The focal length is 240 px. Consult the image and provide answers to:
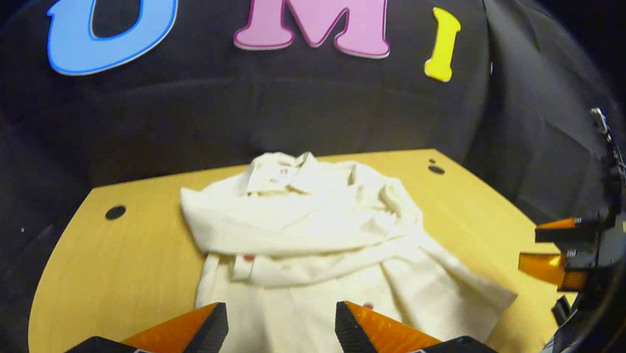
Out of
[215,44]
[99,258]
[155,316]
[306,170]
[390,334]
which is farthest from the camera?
[306,170]

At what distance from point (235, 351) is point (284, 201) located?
28.0 centimetres

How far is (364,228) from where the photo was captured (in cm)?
33.9

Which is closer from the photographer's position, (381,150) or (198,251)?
(198,251)

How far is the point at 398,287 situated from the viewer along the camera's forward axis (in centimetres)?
25.0

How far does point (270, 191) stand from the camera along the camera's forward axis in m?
0.443

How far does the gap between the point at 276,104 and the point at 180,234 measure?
0.367 meters

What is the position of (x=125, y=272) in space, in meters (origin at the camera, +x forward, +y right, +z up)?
(0.244, -0.285, -0.161)

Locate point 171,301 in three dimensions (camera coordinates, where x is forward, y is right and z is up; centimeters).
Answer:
(22.2, -18.1, -18.2)

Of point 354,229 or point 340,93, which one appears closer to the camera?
point 354,229

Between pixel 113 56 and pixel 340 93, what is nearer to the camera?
pixel 113 56

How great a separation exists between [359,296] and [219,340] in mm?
199

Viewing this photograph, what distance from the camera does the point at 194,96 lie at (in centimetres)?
42.1

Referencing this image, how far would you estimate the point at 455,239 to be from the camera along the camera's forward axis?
1.199 ft

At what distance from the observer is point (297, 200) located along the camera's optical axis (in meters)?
0.406

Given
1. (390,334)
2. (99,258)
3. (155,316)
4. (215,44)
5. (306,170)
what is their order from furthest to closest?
(306,170) → (215,44) → (99,258) → (155,316) → (390,334)

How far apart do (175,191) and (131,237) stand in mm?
161

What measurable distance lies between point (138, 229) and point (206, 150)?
0.868 ft

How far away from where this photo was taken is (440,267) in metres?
0.280

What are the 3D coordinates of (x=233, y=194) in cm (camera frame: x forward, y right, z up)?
(43.0, -15.3, -3.8)

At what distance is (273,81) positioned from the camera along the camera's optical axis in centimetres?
46.5

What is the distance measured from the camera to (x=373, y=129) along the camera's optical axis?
24.43 inches

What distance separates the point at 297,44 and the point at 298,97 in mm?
141
